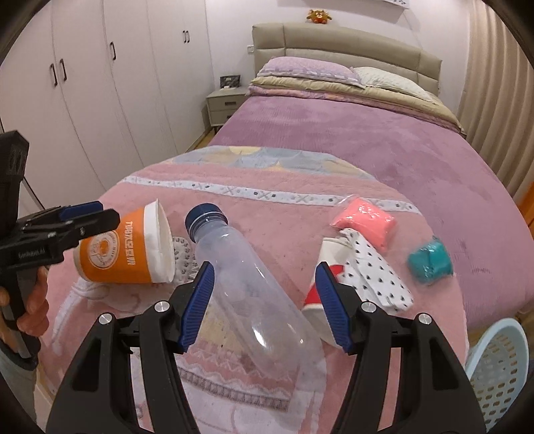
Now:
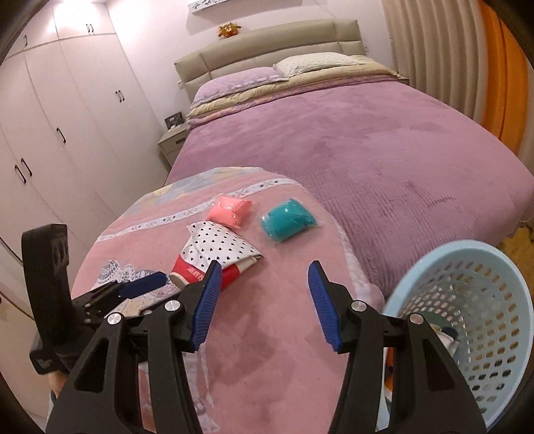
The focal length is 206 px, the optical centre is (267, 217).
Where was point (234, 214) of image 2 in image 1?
[384, 232]
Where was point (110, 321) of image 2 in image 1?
on the gripper
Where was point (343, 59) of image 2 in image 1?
[420, 92]
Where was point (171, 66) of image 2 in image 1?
[247, 28]
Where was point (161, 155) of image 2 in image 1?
[204, 110]
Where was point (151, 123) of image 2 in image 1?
[206, 74]
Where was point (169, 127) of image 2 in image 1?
[222, 86]
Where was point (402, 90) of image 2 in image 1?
[462, 145]
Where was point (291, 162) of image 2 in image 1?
hidden
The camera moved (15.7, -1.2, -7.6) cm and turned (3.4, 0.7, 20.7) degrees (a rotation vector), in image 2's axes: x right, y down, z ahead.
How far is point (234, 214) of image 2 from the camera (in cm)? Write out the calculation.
Match in image 1: (384, 232)
Lens distortion: too large to triangulate
Depth ≈ 26.3 cm
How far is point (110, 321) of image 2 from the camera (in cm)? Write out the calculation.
Match in image 1: it moves with the camera, so can't triangulate
Depth ≈ 5.6 cm
